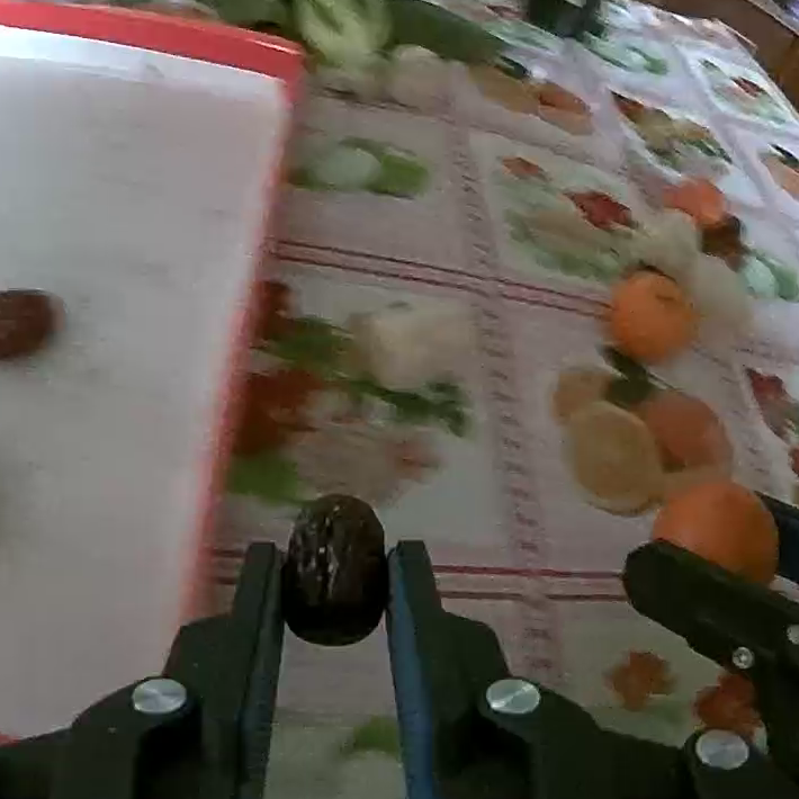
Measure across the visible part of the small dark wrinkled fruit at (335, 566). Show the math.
Real size ≈ 2.7 cm
Endpoints: (335, 495), (335, 644)
Apparent size = 644 - 495 = 149 px
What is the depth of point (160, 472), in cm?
19.1
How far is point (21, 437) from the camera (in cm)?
18.5
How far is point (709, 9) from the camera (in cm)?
114.5
